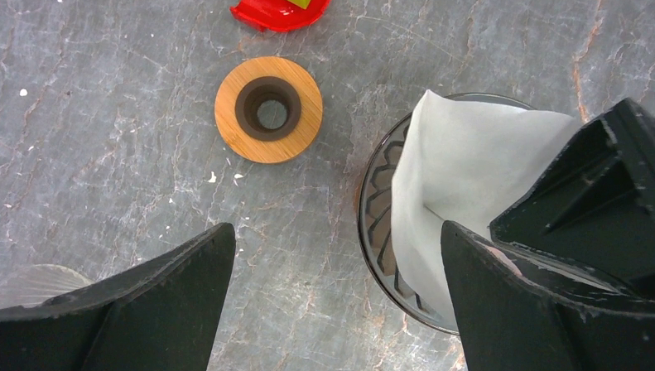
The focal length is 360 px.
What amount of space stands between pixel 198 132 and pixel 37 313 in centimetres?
31.4

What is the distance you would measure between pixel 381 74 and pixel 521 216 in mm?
235

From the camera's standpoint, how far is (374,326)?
1.153 feet

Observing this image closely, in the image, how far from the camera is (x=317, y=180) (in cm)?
35.6

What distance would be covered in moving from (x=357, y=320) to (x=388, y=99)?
0.726 feet

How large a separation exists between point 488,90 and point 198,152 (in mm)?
299

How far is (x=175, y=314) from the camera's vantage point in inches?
3.83

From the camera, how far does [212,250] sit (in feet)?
0.407

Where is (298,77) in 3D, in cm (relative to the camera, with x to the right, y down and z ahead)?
(-2.7, -10.0, 33.4)

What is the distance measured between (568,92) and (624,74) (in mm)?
64

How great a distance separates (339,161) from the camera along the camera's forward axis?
0.356 metres

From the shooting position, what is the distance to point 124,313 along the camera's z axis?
7.5cm

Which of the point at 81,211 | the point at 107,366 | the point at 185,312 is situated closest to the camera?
the point at 107,366

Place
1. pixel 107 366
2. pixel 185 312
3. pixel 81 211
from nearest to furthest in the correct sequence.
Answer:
1. pixel 107 366
2. pixel 185 312
3. pixel 81 211

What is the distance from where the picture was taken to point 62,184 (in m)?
0.357

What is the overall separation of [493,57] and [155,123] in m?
0.346

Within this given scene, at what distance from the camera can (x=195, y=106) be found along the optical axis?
359mm

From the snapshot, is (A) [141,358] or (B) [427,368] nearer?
(A) [141,358]

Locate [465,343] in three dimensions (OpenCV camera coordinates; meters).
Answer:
(0.047, 0.053, 0.119)

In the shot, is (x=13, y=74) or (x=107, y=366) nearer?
(x=107, y=366)

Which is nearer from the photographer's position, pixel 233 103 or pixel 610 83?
pixel 233 103

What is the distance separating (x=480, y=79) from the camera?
1.176 feet

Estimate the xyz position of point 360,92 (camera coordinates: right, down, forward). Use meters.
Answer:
(0.033, -0.093, 0.358)
